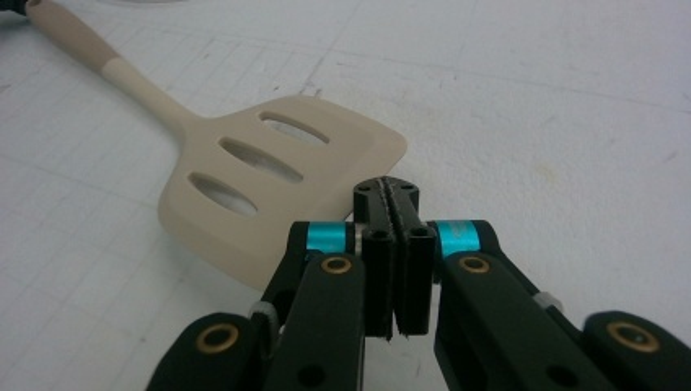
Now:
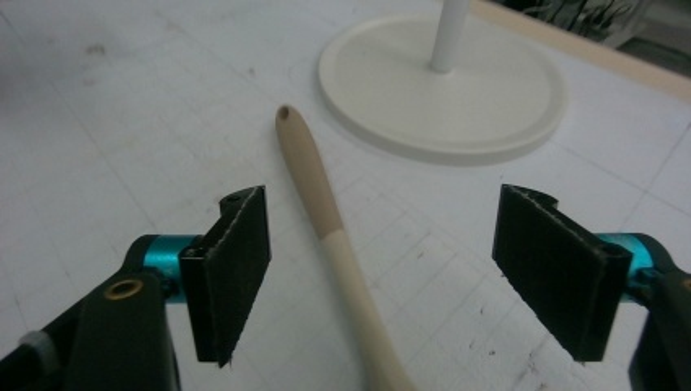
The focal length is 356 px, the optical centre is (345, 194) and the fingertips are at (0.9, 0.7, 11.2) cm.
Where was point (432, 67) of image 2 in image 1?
out of view
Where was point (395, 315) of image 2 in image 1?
[191, 98]
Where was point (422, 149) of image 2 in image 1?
out of view
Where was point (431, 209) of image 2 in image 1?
[212, 24]
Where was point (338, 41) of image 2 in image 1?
out of view
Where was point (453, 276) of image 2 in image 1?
[238, 57]
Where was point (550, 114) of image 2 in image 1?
out of view
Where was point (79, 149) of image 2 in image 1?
out of view
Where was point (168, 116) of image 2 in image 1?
out of view
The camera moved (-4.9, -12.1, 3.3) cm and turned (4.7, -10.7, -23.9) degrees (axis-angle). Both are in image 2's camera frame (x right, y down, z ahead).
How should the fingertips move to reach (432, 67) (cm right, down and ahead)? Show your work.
In image 1: out of view, so can't triangulate
Depth: about 30.1 cm
Right of the camera: about 7.5 cm
Down from the camera: about -10.9 cm
Offset = (right, down, depth) - fingertips = (7.5, -10.9, 30.1) - (0.9, 0.7, 11.2) = (6.6, -11.6, 18.9) cm
Between the fingers? no
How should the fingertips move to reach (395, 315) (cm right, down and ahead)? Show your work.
In image 1: (191, 98)
Lens distortion: small
Corrected for the turn = (191, 98) rotated by (-4.7, 10.7, 23.9) degrees = (307, 95)
Parallax in y = 95 - 315 = -220 px
Pixels from centre = 95 - 194 = -99 px
Depth = (focal length * move down - pixels from centre * move ahead) / parallax = (356 * (-12.1) - (-99) * 3.3) / (-220) = (-4307.6 - (-326.7)) / (-220) = -3980.9 / (-220) = 18.1 cm
Right of the camera = (x - centre x) * depth / focal length = (395 - 345) * 18.1 / 356 = 2.5 cm
Down from the camera = (y - centre y) * depth / focal length = (315 - 194) * 18.1 / 356 = 6.2 cm
Offset = (right, down, depth) - fingertips = (2.5, 6.2, 18.1) - (0.9, 0.7, 11.2) = (1.6, 5.5, 6.9) cm
Between the fingers? no
